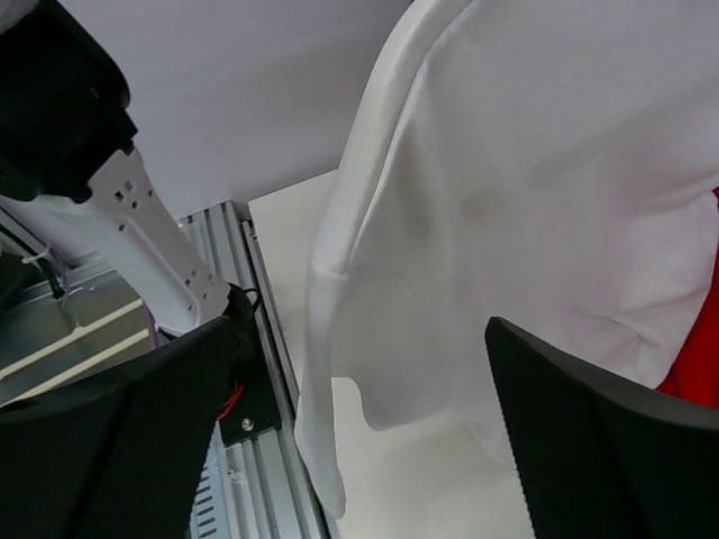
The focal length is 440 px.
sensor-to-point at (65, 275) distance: 68.6 centimeters.
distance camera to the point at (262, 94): 62.7 centimeters.
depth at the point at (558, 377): 9.8 centimeters.
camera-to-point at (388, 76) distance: 11.2 centimeters.
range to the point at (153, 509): 9.7 centimeters.
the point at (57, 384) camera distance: 57.9 centimeters.
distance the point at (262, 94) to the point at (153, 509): 62.1 centimeters.
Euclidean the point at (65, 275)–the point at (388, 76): 74.8 centimeters.
